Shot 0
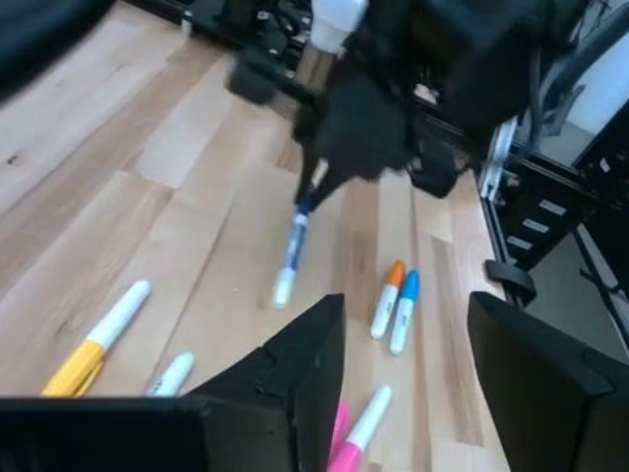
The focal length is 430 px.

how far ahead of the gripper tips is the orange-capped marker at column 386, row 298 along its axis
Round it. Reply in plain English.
I'd say 21cm.
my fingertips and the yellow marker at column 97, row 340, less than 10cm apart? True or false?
False.
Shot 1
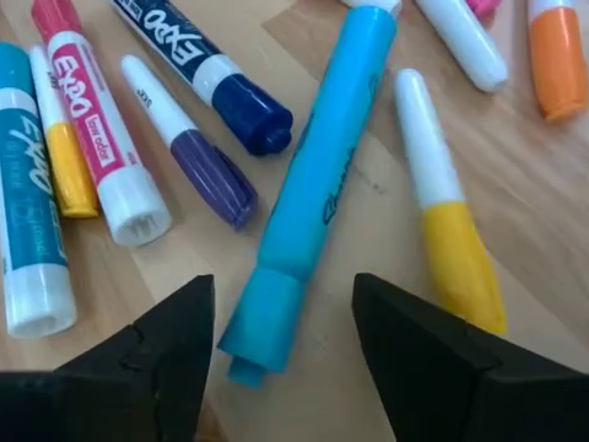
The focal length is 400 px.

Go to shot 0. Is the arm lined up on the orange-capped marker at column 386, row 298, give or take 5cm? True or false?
False.
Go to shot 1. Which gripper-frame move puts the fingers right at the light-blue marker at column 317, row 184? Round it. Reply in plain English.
Head 1cm right, 3cm up and 1cm forward.
